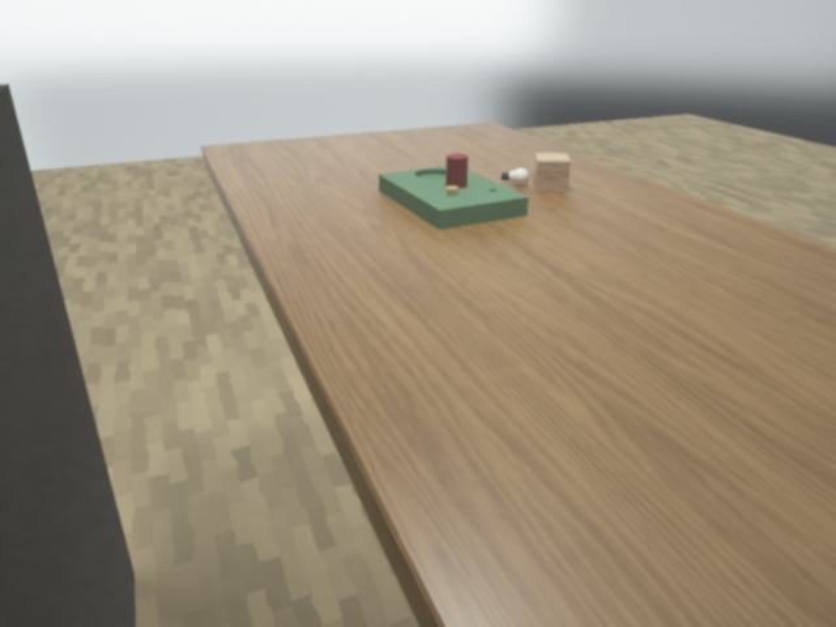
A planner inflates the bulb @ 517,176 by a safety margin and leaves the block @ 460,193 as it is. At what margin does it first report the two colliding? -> Roughly 0.043m
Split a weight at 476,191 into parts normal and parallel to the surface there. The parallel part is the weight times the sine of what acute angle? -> Roughly 0 deg
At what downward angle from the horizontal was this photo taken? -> Roughly 26 deg
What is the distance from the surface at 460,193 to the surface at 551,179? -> Roughly 0.147m
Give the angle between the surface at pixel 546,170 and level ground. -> Roughly 90 deg
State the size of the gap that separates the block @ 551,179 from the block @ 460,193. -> Roughly 0.064m
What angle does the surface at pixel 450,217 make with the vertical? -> Roughly 0 deg
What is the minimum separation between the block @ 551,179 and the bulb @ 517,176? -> Roughly 0.006m
